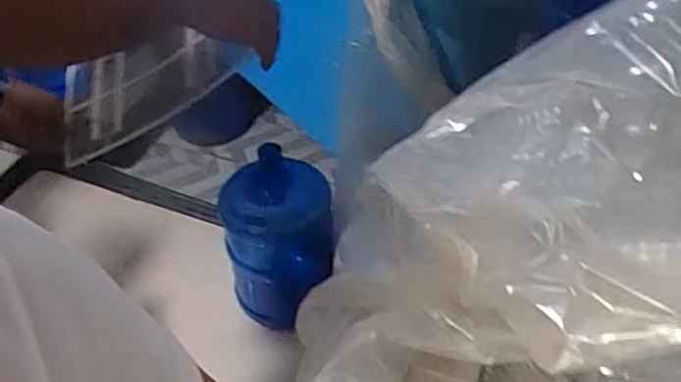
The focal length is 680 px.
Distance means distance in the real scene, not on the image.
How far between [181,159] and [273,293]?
736 mm

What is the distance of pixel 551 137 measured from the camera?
60.5cm

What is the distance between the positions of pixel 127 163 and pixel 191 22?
145.6cm

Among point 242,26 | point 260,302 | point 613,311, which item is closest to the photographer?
point 613,311

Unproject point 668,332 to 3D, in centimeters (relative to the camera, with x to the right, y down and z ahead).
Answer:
(20.4, 8.8, 41.9)

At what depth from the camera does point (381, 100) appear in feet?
4.530

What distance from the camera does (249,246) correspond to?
5.097 ft

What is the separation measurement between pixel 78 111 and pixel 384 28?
573 millimetres

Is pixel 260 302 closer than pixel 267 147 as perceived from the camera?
No

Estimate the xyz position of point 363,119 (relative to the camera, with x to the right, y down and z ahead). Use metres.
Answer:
(0.050, -0.155, 1.474)

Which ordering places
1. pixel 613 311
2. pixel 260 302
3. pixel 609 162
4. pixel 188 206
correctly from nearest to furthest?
pixel 613 311 < pixel 609 162 < pixel 260 302 < pixel 188 206

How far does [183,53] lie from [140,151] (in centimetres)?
120.9

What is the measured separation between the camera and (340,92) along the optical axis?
1448 mm

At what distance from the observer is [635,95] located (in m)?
0.641

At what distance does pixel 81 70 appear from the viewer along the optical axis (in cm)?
101.7

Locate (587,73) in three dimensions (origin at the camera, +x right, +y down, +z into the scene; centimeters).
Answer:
(22.7, -10.8, 62.2)

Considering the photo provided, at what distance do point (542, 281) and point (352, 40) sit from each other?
920 mm

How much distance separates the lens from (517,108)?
0.674 m

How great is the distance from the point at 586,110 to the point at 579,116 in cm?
1.7

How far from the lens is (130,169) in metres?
2.100

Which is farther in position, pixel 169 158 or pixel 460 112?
pixel 169 158

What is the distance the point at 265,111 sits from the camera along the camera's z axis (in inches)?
96.15

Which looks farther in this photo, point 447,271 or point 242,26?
point 242,26
